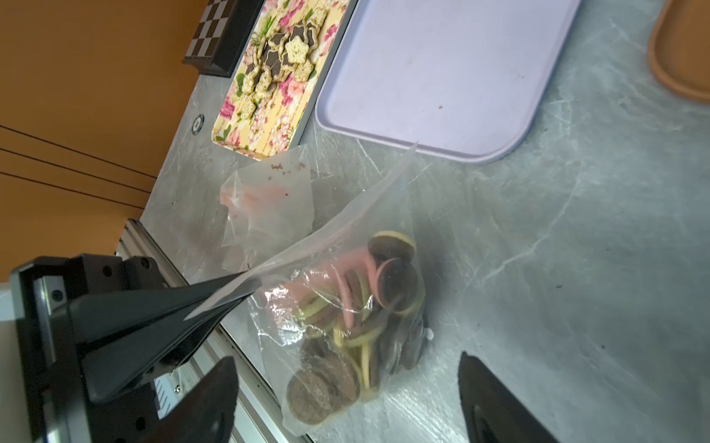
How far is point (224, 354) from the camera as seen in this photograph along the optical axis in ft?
1.139

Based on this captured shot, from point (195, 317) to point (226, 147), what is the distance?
0.337 meters

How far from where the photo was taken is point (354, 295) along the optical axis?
16.6 cm

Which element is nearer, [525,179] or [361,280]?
[361,280]

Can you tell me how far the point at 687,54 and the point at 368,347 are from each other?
23.7 centimetres

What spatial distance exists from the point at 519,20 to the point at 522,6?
0.038 feet

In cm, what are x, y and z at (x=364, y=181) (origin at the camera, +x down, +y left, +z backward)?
(-3.7, -0.9, -28.2)

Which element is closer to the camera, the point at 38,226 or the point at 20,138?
the point at 20,138

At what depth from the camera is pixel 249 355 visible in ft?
1.051

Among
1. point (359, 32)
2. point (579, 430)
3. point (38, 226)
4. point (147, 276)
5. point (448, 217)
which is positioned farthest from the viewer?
point (38, 226)

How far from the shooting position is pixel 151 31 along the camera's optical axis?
582 mm

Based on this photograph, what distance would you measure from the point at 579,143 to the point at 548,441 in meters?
0.183

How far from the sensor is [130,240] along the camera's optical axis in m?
0.609

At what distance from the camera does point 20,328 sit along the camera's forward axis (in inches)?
5.27

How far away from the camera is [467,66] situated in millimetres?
241

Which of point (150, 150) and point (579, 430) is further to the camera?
point (150, 150)

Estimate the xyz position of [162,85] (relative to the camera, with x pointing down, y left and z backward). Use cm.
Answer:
(-28.1, 42.8, -62.3)

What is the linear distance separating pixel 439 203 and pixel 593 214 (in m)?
0.094

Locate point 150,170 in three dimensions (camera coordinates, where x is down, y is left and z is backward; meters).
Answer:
(-0.110, 0.472, -0.655)

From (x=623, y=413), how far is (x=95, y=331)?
0.848ft

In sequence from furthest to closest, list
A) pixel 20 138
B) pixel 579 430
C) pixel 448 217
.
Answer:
pixel 20 138 → pixel 448 217 → pixel 579 430

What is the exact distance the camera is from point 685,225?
154 mm

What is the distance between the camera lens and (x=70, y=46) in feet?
1.663
